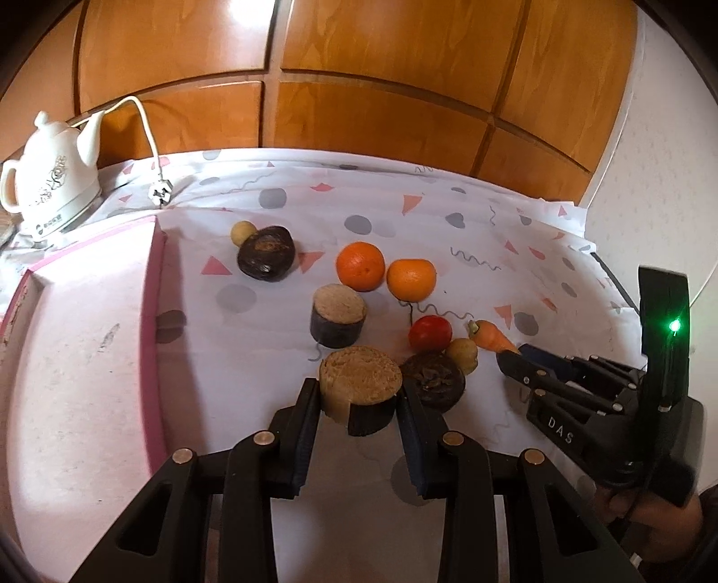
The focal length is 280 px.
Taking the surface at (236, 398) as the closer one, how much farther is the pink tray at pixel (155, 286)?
2.6 cm

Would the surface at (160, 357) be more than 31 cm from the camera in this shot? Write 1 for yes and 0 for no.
0

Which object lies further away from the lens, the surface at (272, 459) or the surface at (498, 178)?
The surface at (498, 178)

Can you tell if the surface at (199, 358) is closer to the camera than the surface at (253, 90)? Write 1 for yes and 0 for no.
1

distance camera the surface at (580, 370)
15.4 cm

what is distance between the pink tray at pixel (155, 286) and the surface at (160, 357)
6.0 cm

